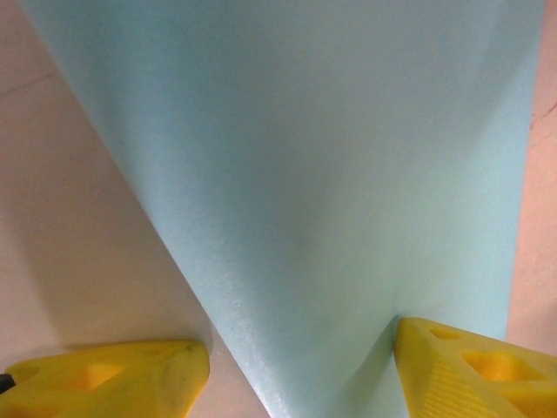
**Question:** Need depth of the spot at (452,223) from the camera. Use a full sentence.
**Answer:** In this image, the depth of the spot at (452,223) is roughly 0.091 m.

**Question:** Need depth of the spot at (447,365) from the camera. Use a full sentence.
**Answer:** In this image, the depth of the spot at (447,365) is roughly 0.065 m.

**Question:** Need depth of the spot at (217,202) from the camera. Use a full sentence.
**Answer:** In this image, the depth of the spot at (217,202) is roughly 0.066 m.

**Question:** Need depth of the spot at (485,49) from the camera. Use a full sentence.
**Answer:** In this image, the depth of the spot at (485,49) is roughly 0.070 m.

